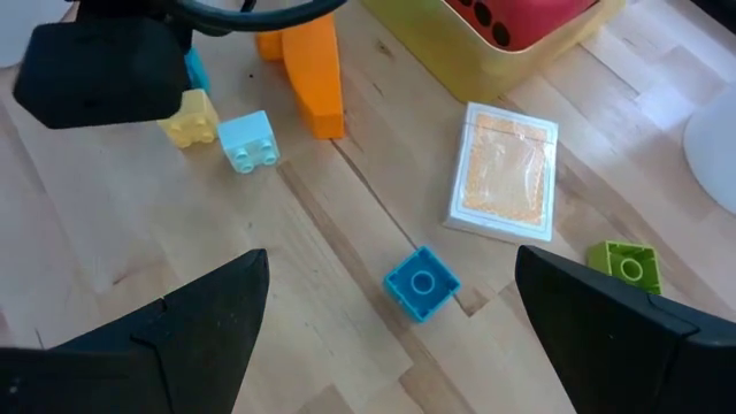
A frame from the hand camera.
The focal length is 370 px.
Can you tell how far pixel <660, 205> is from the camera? 26.6 cm
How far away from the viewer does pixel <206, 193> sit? 24.9 cm
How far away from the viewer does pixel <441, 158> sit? 26.9 cm
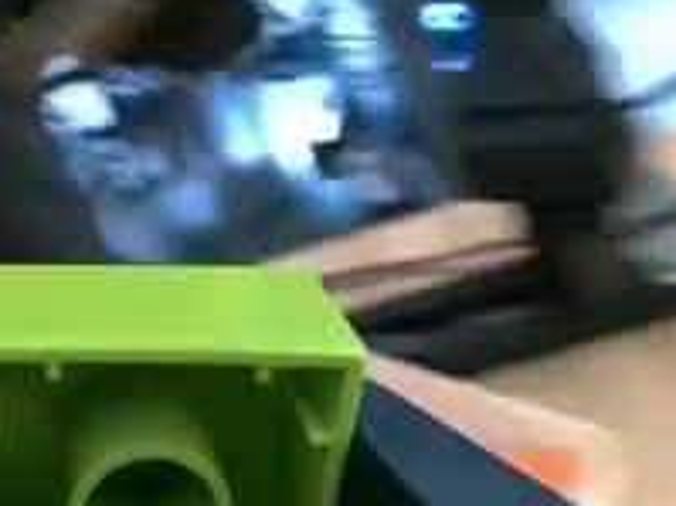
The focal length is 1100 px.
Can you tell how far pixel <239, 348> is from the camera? 8.2 cm
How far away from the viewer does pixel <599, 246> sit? 64.4 cm
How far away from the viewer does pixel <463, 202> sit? 80.9 cm
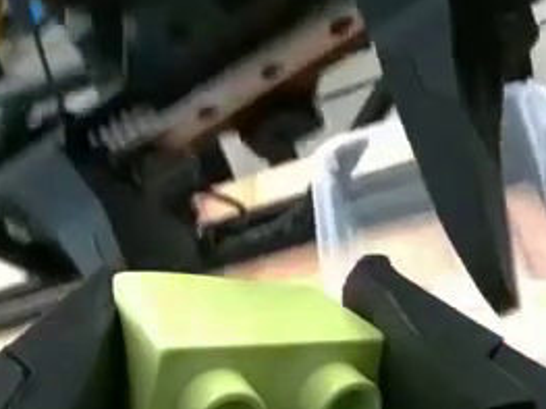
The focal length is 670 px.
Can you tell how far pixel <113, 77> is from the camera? 17.8 cm
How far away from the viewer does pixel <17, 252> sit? 19.9 cm
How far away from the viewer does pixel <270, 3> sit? 16.9 cm
